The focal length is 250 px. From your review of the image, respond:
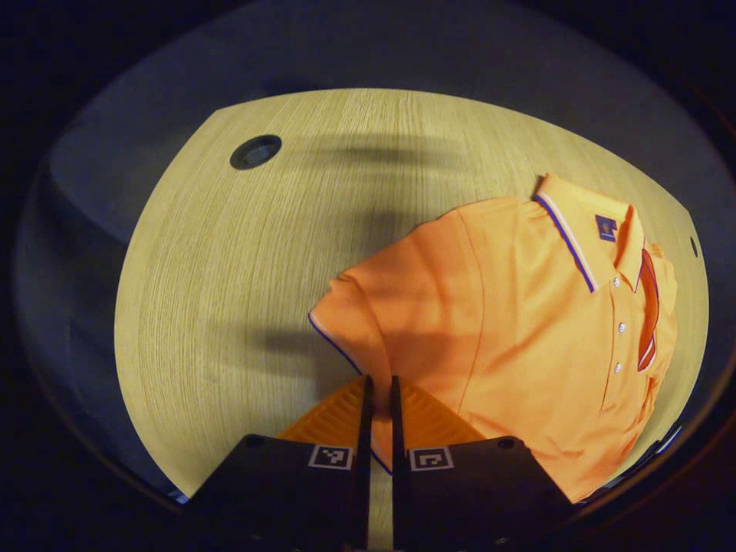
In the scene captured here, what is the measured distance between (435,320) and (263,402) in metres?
0.141

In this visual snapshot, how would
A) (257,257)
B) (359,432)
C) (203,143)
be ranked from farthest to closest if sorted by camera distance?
(203,143), (257,257), (359,432)

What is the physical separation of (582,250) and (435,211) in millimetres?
141

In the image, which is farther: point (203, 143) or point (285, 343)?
point (203, 143)

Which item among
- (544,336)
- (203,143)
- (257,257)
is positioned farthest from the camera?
(203,143)

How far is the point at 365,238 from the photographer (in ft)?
0.580

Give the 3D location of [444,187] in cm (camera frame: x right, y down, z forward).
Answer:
(6.3, -8.5, 18.6)

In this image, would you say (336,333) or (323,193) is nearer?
(336,333)

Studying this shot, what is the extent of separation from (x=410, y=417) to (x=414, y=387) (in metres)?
0.031

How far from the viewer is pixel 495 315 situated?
0.146 meters

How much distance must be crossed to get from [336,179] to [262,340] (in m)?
0.155

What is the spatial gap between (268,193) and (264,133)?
0.114 m

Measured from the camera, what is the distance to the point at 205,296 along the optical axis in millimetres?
171

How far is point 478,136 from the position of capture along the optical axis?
0.670ft

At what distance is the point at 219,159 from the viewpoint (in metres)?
0.214

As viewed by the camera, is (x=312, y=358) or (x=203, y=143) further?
(x=203, y=143)

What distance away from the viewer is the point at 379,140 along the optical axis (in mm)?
204

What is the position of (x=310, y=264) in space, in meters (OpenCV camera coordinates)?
(-0.042, -0.010, 0.173)

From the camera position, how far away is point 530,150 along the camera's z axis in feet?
0.653

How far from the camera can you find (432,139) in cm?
20.2

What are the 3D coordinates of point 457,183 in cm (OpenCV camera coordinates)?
(7.5, -9.0, 18.6)

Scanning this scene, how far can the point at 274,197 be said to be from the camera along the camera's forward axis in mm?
191

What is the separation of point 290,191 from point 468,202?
15.0cm
